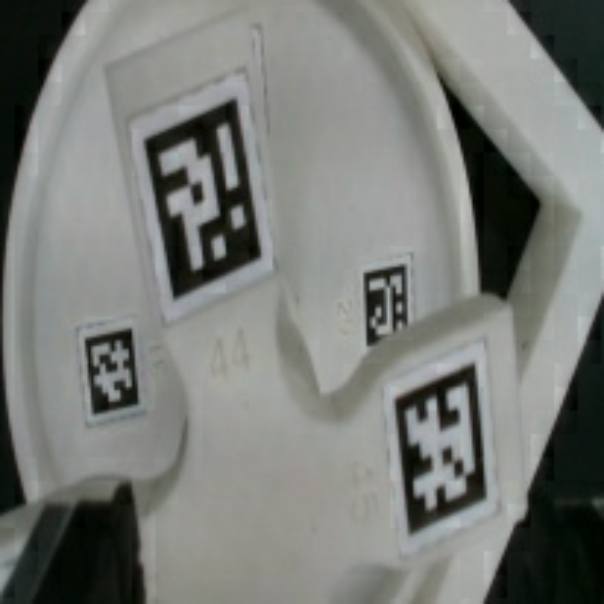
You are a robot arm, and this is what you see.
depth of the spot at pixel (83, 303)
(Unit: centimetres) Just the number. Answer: 20.2
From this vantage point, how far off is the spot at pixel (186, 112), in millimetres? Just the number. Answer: 96
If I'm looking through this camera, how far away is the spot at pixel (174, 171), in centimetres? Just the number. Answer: 9.7
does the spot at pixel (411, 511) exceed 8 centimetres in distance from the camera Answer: yes
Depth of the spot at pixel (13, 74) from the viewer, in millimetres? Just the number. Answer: 193
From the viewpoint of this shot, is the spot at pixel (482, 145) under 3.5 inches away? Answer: no
